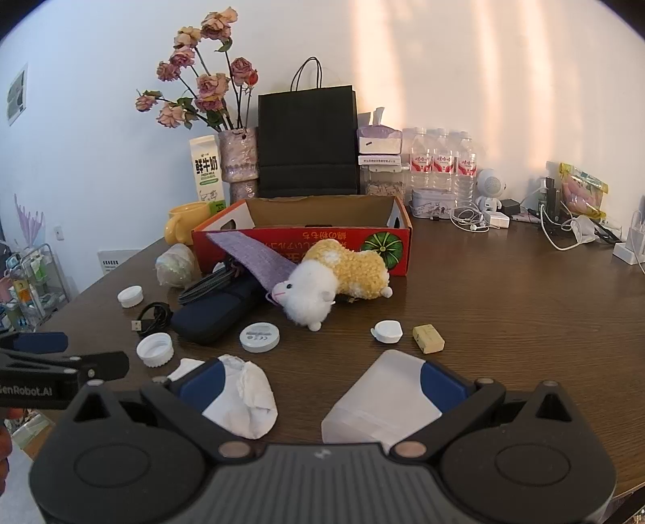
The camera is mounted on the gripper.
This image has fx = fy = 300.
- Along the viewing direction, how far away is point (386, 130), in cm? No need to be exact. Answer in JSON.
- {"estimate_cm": 62}
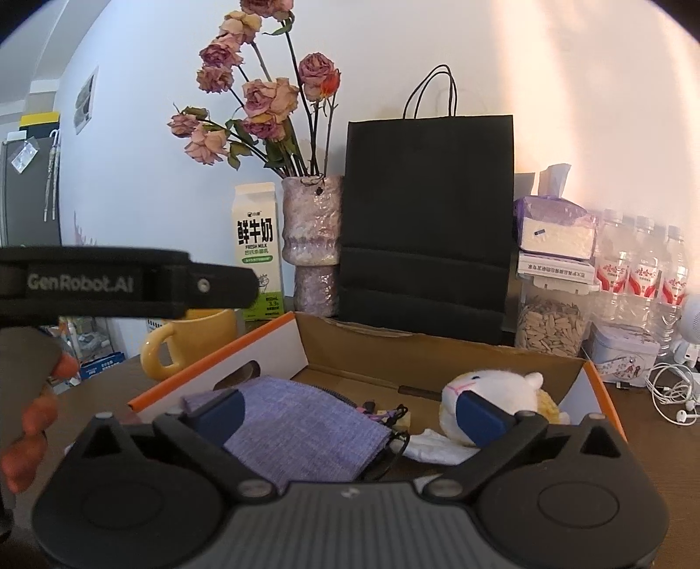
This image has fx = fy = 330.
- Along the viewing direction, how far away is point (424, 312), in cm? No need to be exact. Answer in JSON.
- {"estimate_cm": 47}
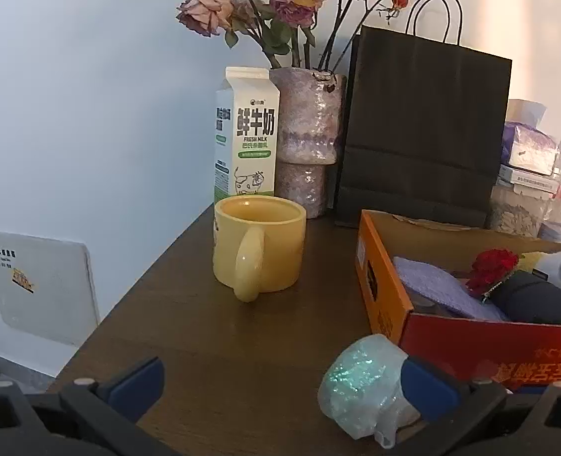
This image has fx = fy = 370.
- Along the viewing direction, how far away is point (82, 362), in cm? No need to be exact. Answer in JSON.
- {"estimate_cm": 25}
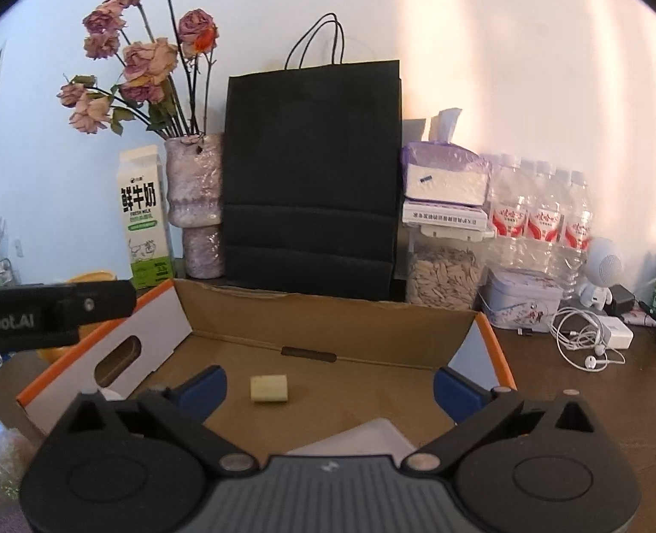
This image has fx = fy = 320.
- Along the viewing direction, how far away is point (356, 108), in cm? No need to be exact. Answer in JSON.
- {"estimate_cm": 36}
